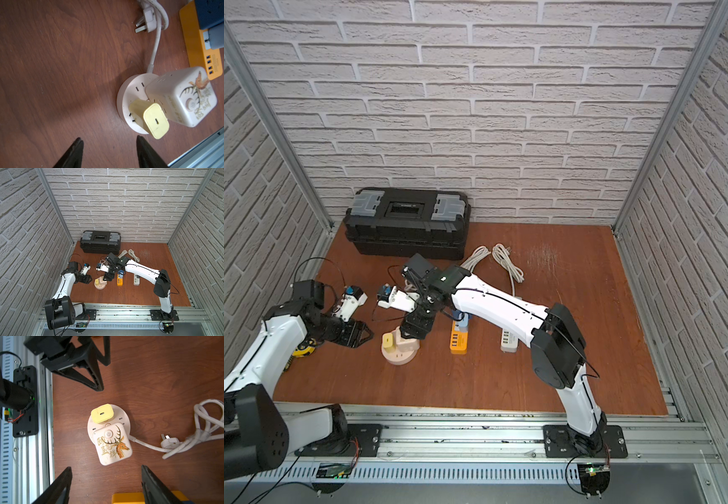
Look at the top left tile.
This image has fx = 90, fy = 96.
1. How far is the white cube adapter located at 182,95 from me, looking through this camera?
~107 mm
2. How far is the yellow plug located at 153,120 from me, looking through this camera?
~116 mm
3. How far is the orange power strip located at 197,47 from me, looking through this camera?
~199 mm
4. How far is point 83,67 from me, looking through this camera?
~164 mm
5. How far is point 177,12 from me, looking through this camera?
~211 mm
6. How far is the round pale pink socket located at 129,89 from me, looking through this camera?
~154 mm
